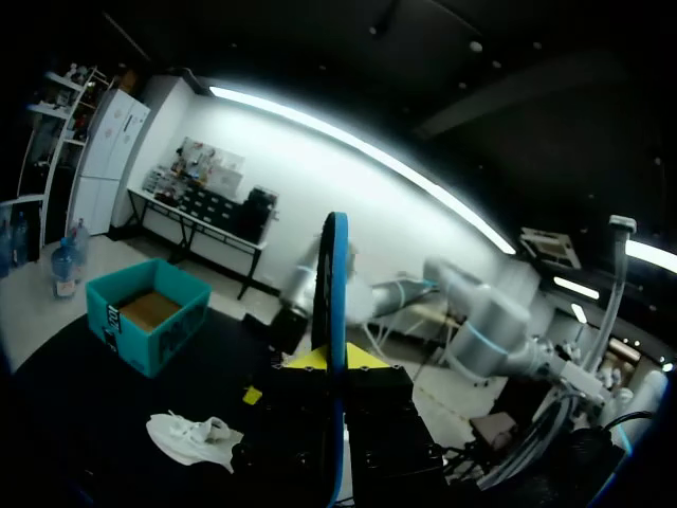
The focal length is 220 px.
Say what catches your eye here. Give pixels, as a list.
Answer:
- insole [333, 285]

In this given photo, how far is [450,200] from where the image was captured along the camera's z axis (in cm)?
302.1

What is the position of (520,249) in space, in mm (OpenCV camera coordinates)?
(3731, -216, 3482)

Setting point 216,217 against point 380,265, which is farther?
point 380,265

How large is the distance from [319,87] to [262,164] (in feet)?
4.589

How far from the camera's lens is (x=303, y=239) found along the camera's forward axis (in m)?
3.119

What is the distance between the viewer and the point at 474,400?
2364 mm

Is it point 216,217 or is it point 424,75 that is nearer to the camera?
point 424,75

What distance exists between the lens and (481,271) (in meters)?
3.881

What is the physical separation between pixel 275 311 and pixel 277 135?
248.7cm

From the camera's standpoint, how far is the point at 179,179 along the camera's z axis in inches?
100.08

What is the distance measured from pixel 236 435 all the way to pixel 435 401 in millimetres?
2669

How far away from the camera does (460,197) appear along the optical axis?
289.3cm

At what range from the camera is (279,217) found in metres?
3.002

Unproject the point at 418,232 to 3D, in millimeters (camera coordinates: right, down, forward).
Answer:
(1274, -443, 3445)

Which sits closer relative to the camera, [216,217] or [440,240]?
[216,217]

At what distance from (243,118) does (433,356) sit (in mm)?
4982

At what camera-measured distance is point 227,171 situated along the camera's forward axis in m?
2.439
